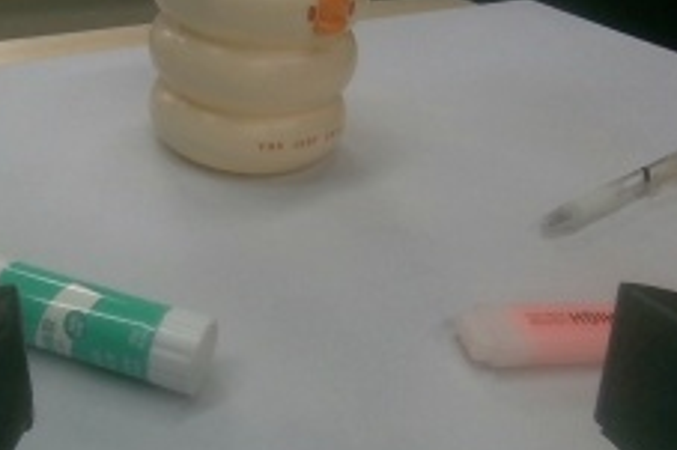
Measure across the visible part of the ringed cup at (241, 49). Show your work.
Actual size: about 9.6 cm
Edges: (150, 49), (356, 49)
Apparent size = 356 - 150 = 206 px
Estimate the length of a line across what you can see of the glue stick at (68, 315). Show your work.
Actual size: about 2.4 cm
Edges: (57, 354), (78, 282)
Apparent size = sqrt((78 - 57)^2 + (354 - 282)^2) = 75 px
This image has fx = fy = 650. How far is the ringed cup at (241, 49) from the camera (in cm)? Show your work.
Depth = focal length * actual size / apparent size = 650 * 9.6 / 206 = 30.3 cm
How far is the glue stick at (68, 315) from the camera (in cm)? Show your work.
Depth = focal length * actual size / apparent size = 650 * 2.4 / 75 = 20.8 cm
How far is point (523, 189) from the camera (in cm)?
33.9
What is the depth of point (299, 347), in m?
0.23
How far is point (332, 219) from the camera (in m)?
0.30
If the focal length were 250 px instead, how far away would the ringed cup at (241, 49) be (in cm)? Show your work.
Depth = focal length * actual size / apparent size = 250 * 9.6 / 206 = 11.7 cm
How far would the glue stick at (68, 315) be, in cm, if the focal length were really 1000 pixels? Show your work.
Depth = focal length * actual size / apparent size = 1000 * 2.4 / 75 = 32.0 cm
